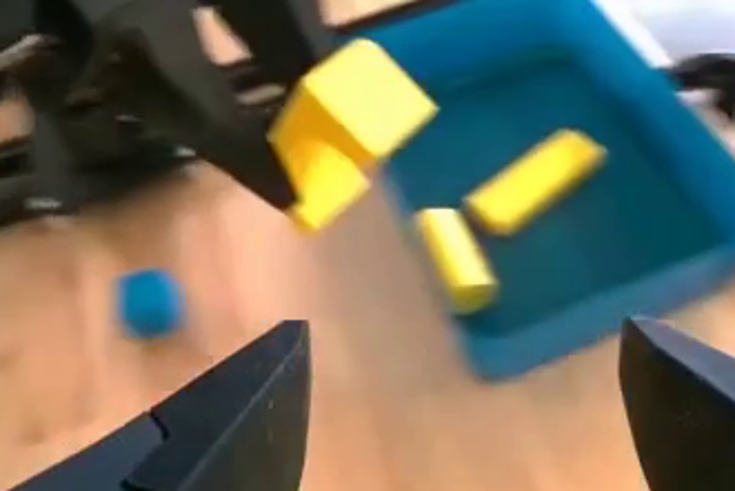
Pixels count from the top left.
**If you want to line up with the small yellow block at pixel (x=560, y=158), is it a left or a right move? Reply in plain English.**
My answer: right.

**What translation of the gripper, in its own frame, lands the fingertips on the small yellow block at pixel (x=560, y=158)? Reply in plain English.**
Shift 9.3 cm right, 7.3 cm down and 36.9 cm forward.

